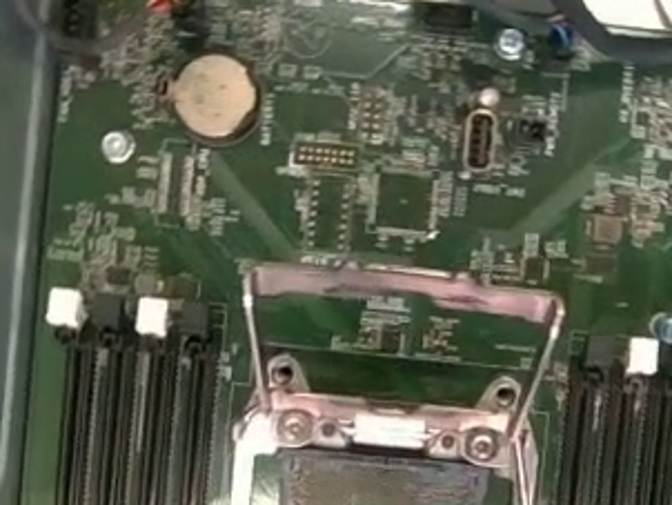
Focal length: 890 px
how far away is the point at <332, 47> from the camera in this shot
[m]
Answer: 0.225 m
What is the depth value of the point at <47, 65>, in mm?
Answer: 226 mm
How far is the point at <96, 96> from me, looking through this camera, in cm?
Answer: 22.9 cm
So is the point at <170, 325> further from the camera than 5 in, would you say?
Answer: yes
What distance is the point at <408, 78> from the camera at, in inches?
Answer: 8.8 in
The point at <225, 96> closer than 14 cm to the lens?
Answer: no
